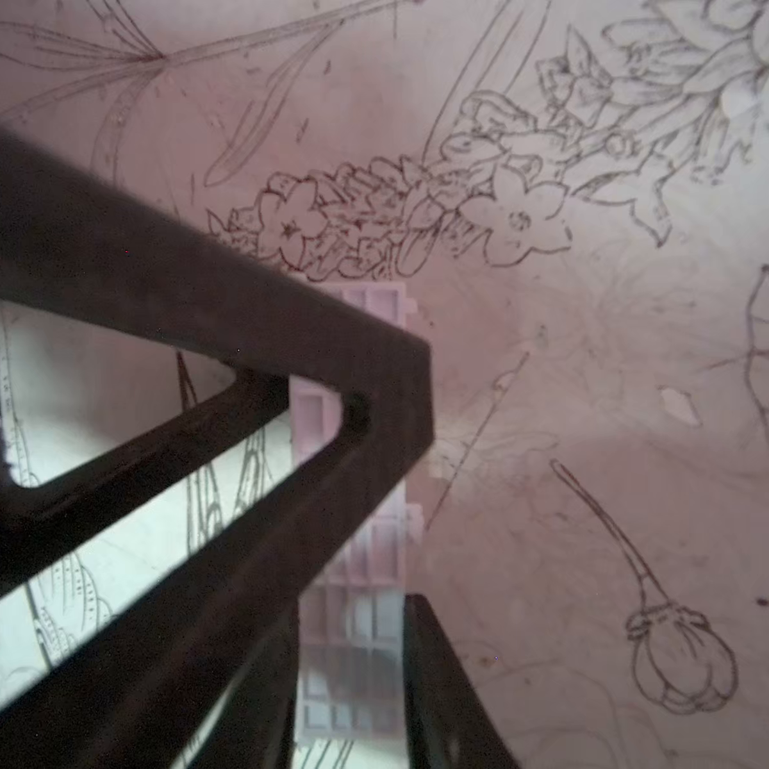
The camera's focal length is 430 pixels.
Q: What distance is the gridded white cover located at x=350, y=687 from the robot's fingertips (millimetres)?
A: 16mm
